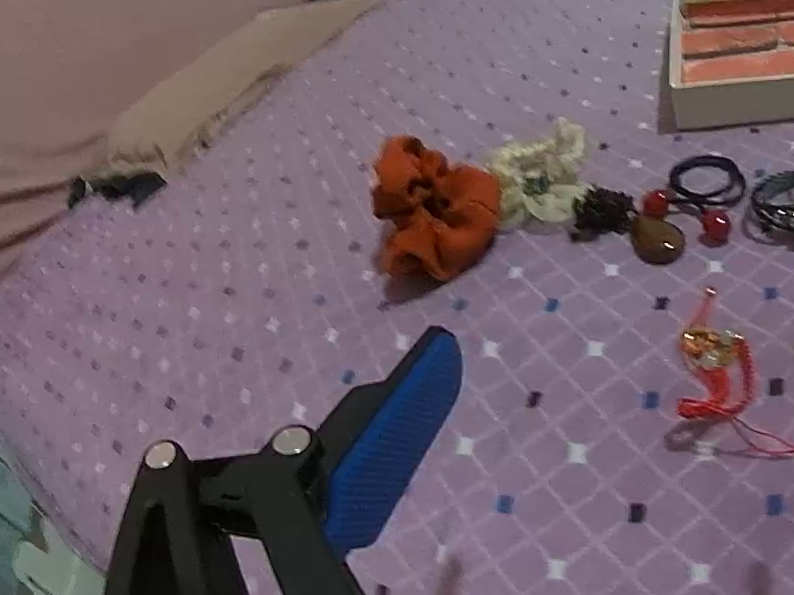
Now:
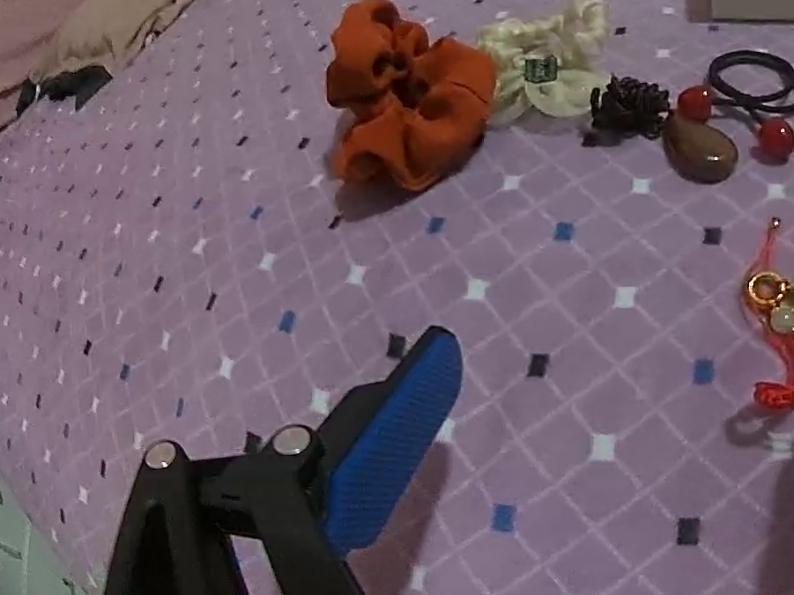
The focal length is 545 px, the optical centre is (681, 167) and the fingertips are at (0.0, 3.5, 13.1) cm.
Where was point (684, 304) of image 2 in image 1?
[637, 353]
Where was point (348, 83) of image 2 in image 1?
[390, 202]
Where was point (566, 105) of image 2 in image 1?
[555, 212]
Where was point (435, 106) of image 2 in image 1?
[456, 217]
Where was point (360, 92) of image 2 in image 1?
[398, 208]
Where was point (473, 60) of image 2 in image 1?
[484, 181]
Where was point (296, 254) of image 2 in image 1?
[354, 329]
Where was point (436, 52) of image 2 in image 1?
[455, 175]
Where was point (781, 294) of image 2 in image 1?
[709, 342]
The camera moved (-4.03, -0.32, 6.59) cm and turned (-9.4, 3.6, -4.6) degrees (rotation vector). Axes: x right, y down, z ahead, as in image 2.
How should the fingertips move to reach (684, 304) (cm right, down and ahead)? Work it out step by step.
Same point in image 1: (637, 353)
Lens distortion: small
Corrected for the turn = (637, 353) rotated by (9.4, -3.6, 4.6) degrees = (594, 253)
Shift in x = 594 − 684 = -90 px
Pixels from centre = 594 − 681 = -87 px
Depth = (focal length × move right − pixels from centre × move ahead) ÷ shift = (545 × (-4.03) − (-87) × 6.59) ÷ (-90) = (-2196.35 − (-573.33)) ÷ (-90) = -1623.02 ÷ (-90) = 18.0 cm
Right of the camera = (x − centre x) × depth ÷ focal length = (684 − 681) × 18.0 ÷ 545 = 0.1 cm
Down from the camera = (y − centre y) × depth ÷ focal length = (304 − 167) × 18.0 ÷ 545 = 4.5 cm
Offset = (right, down, depth) − fingertips = (0.1, 4.5, 18.0) − (0.0, 3.5, 13.1) = (0.1, 1.0, 4.9) cm
Between the fingers? no
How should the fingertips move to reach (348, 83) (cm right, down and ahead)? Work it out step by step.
Same point in image 1: (390, 202)
Lens distortion: too large to triangulate
Depth ≈ 19.6 cm
Right of the camera ≈ -14.0 cm
Down from the camera ≈ -3.5 cm
Offset = (right, down, depth) − fingertips = (-14.0, -3.5, 19.6) − (0.0, 3.5, 13.1) = (-14.0, -7.0, 6.5) cm
Between the fingers? no
